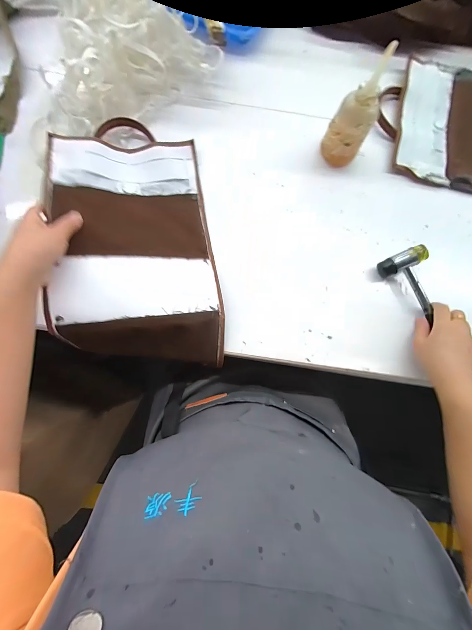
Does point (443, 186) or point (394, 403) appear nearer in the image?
point (443, 186)

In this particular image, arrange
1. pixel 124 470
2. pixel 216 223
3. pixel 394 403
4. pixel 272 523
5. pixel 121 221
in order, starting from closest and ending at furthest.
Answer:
pixel 272 523
pixel 124 470
pixel 121 221
pixel 216 223
pixel 394 403

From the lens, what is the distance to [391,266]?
417 millimetres

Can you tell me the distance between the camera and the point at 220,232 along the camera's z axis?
0.442 metres

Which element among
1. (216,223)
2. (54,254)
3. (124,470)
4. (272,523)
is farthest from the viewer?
(216,223)

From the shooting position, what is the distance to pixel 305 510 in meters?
0.177

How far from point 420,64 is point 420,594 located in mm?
770

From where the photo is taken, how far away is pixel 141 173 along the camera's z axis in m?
0.437

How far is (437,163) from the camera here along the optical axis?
1.556 ft

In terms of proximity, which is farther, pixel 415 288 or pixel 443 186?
pixel 443 186

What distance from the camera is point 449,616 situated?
14.0 cm

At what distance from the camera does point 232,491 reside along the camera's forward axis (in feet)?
0.609

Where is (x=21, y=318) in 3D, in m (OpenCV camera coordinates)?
(-0.225, 0.003, 0.277)

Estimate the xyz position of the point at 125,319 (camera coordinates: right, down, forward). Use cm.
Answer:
(-14.9, 0.6, 35.7)

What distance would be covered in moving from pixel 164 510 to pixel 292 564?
83 millimetres

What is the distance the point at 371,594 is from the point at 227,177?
51.0 centimetres

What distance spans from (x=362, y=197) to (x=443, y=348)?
281mm

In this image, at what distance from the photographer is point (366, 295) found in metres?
0.437

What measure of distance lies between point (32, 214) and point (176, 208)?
19.8 cm

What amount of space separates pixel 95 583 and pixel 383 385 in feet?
2.143

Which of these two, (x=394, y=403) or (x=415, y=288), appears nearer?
(x=415, y=288)

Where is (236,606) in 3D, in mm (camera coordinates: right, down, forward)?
(0, 141, 128)

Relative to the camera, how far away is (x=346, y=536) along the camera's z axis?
16.7 cm
